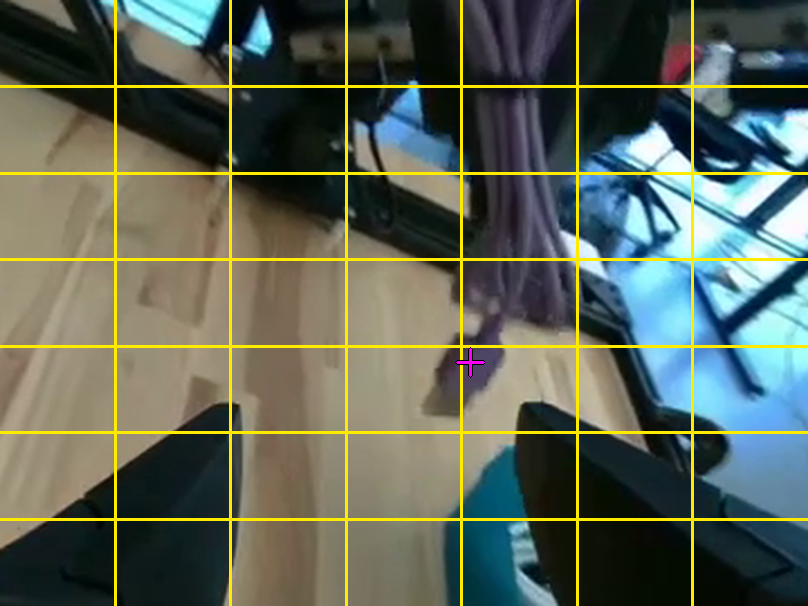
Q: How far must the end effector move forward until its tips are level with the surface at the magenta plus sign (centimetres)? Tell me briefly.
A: Approx. 9.0 cm.
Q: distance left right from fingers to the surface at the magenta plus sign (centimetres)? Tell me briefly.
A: 3.1 cm to the right, more or less.
